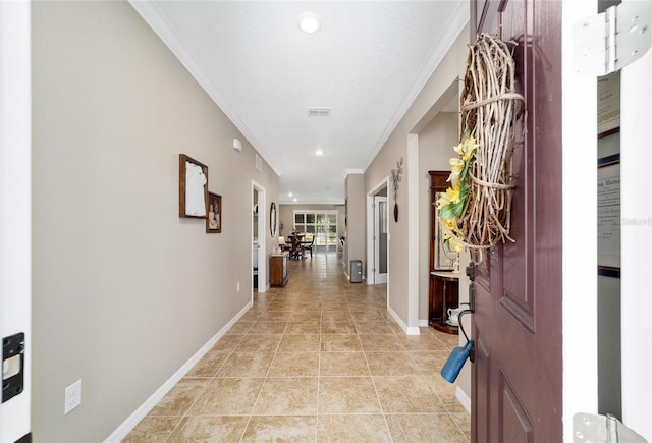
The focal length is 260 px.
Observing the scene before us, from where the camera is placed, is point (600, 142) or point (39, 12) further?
point (39, 12)

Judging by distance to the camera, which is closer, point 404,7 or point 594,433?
point 594,433

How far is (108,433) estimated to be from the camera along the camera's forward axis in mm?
1419

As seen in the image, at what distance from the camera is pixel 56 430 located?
1157 mm

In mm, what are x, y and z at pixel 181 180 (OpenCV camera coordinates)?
(-1142, -323, 2049)

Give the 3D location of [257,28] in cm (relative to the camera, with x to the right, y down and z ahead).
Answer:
(-48, -134, 179)

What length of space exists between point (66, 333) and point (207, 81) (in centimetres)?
220

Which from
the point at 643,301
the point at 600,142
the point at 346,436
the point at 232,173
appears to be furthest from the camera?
the point at 232,173

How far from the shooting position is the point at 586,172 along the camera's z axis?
0.40 metres

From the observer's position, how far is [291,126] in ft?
11.6

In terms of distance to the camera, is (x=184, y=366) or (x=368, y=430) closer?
(x=368, y=430)

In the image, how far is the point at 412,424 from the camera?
1640 millimetres

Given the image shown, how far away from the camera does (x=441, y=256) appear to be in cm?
330

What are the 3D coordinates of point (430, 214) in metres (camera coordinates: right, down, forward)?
(1.33, -0.09, 3.28)

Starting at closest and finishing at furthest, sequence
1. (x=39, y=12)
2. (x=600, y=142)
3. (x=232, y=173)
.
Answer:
(x=600, y=142), (x=39, y=12), (x=232, y=173)

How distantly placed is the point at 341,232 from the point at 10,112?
1302 centimetres

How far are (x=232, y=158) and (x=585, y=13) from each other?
3283 millimetres

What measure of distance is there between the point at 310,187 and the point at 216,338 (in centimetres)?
647

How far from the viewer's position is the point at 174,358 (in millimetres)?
2018

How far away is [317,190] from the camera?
938 cm

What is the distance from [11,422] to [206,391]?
175cm

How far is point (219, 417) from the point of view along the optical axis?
1687 millimetres

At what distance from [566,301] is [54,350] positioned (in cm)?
180
